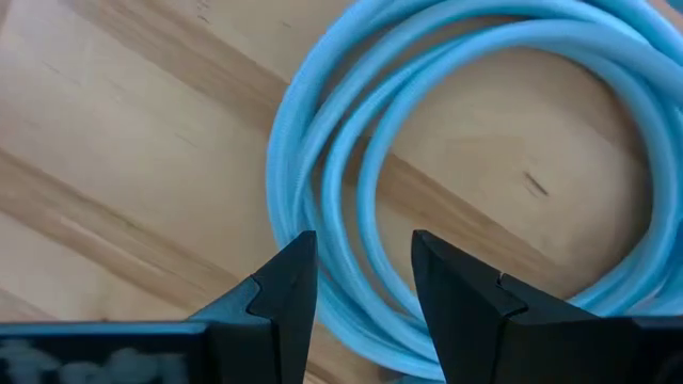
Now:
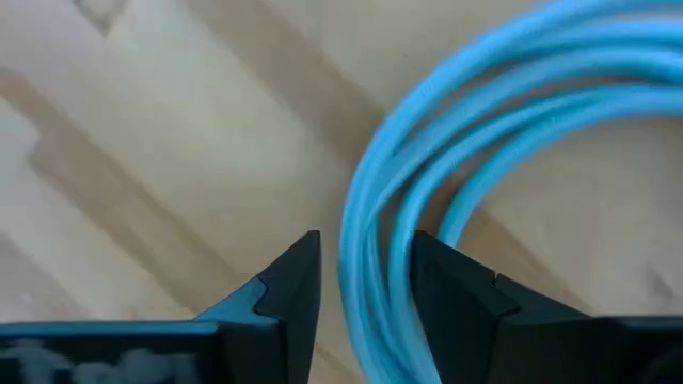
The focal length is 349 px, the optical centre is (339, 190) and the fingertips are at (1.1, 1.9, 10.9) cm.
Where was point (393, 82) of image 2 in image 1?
[286, 52]
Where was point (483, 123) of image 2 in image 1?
[386, 75]
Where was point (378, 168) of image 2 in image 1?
[291, 135]
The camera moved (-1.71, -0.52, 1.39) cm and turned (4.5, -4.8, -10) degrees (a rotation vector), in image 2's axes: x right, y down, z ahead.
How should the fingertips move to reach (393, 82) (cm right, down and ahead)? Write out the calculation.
Same point in image 1: (286, 52)
Lens distortion: small
Without the rotation = (286, 52) rotated by (-4.5, 4.8, 10) degrees = (338, 79)
Disparity in x = 338 - 393 = -55 px
Pixels from centre = 338 - 339 = -1 px
Depth = (focal length * move right - pixels from centre * move ahead) / disparity = (349 * (-1.71) - (-1) * 1.39) / (-55) = (-596.79 - (-1.39)) / (-55) = -595.4 / (-55) = 10.8 cm
Right of the camera = (x - centre x) * depth / focal length = (393 - 339) * 10.8 / 349 = 1.7 cm
Down from the camera = (y - centre y) * depth / focal length = (82 - 190) * 10.8 / 349 = -3.3 cm
Offset = (right, down, depth) - fingertips = (1.7, -3.3, 10.8) - (1.1, 1.9, 10.9) = (0.6, -5.2, -0.1) cm
Between the fingers? no
